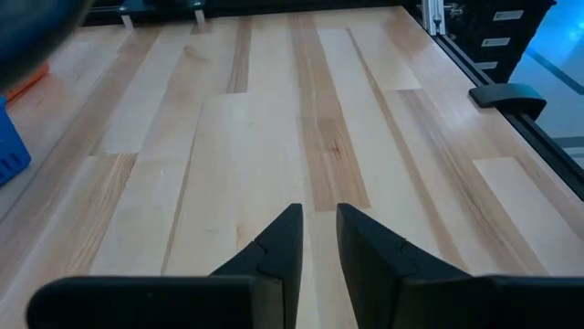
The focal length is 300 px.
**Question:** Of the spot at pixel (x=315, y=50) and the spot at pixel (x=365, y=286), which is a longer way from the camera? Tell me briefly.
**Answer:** The spot at pixel (x=315, y=50) is further away.

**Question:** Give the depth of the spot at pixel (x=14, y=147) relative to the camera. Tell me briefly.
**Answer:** Roughly 9.1 in from the viewpoint.

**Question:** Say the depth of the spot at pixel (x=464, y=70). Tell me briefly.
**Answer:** 12.9 in from the camera.

